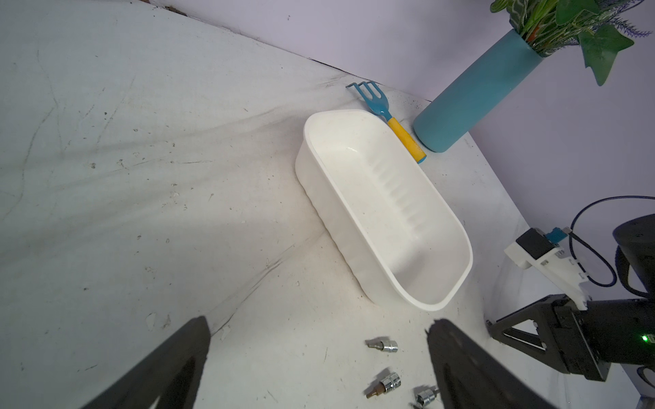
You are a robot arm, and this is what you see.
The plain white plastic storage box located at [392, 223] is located 10.7in from the end effector's fingertips.
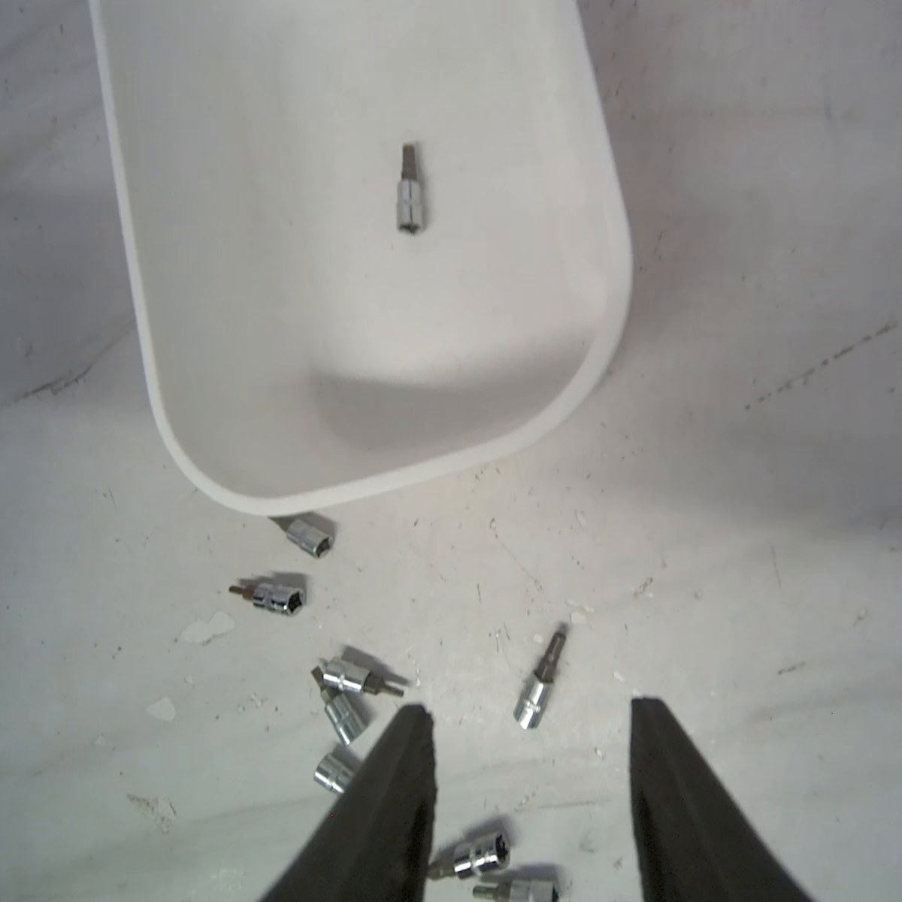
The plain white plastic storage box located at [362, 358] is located 6.6in from the end effector's fingertips.
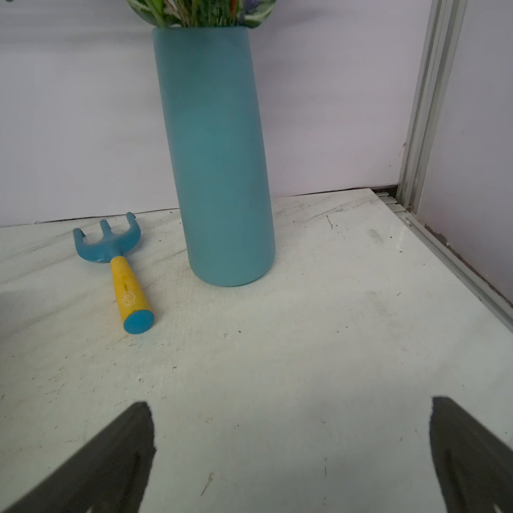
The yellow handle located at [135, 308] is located 8.4in from the end effector's fingertips.
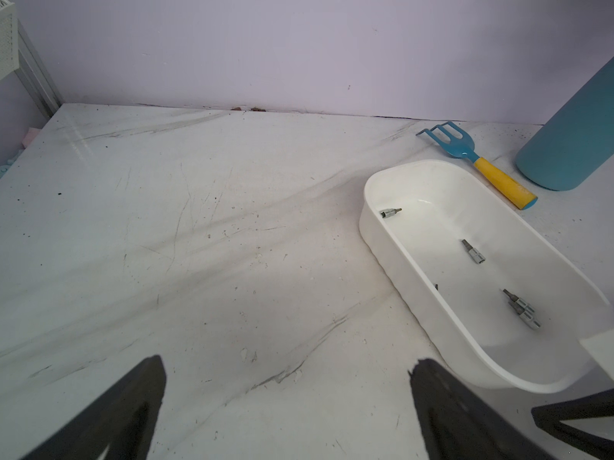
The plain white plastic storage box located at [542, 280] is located 13.5in from the end effector's fingertips.
